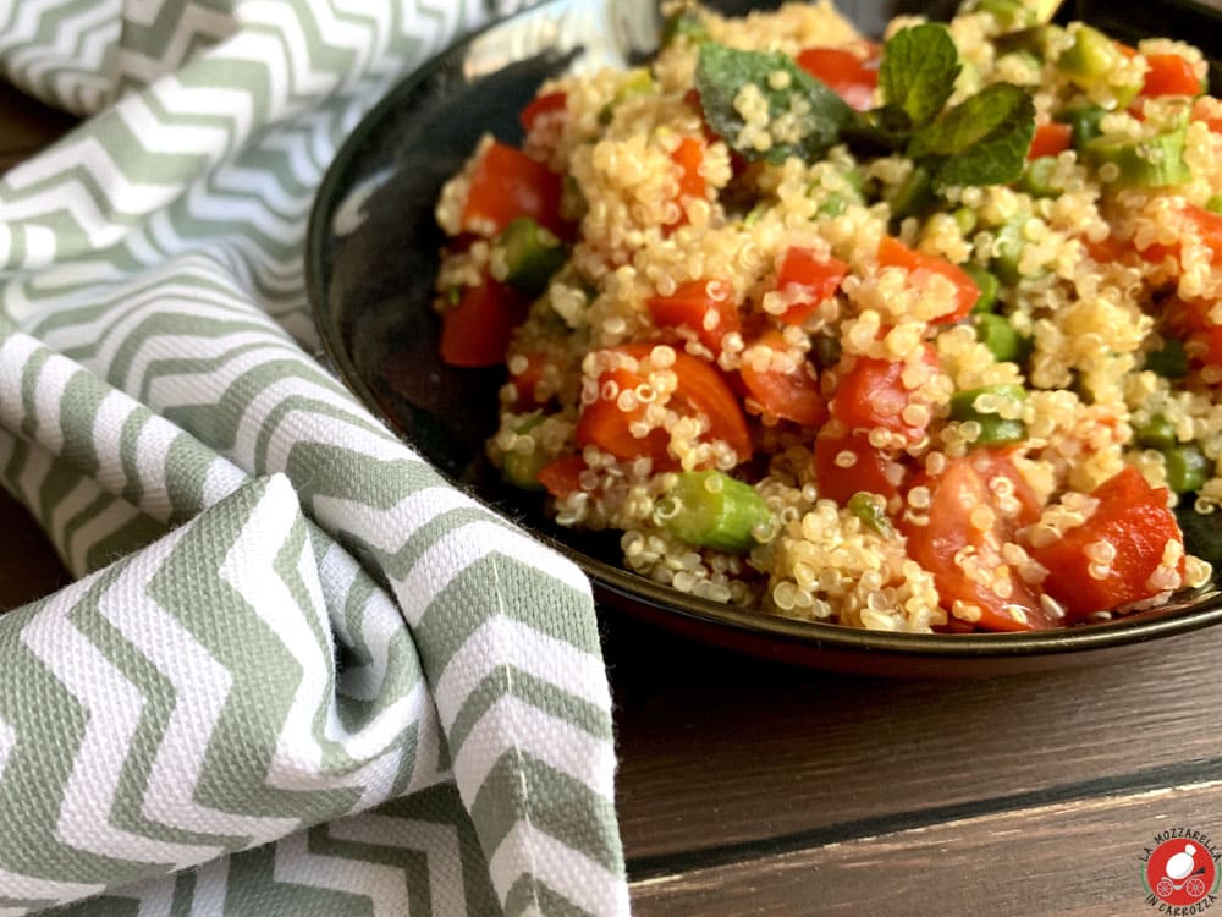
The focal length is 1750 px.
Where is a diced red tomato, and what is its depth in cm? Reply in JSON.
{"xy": [683, 400], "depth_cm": 24.2}
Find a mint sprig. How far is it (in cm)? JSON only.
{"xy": [881, 128], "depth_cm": 26.4}
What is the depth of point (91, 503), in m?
0.246
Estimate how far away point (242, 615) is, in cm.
20.2
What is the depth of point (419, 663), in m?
0.212
